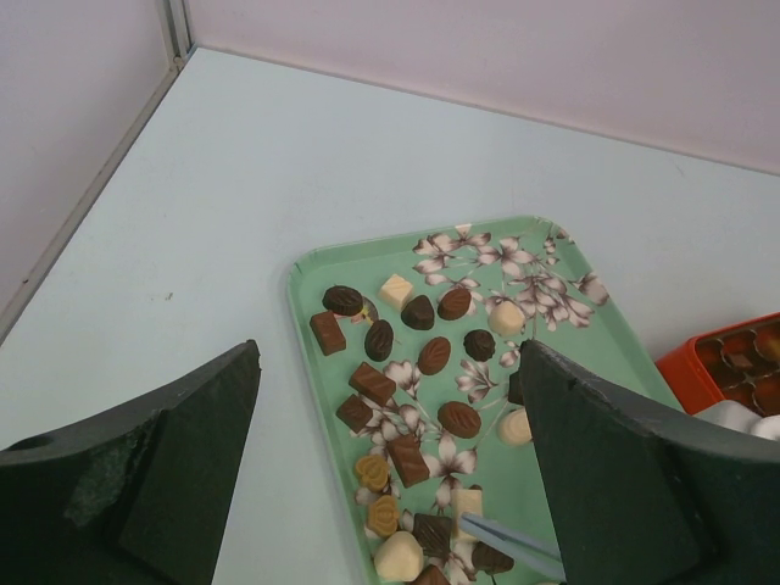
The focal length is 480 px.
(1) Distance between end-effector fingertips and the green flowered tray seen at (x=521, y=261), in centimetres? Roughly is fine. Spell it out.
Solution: thirty-eight centimetres
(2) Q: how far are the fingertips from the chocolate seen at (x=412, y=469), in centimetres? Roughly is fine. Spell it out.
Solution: twenty-three centimetres
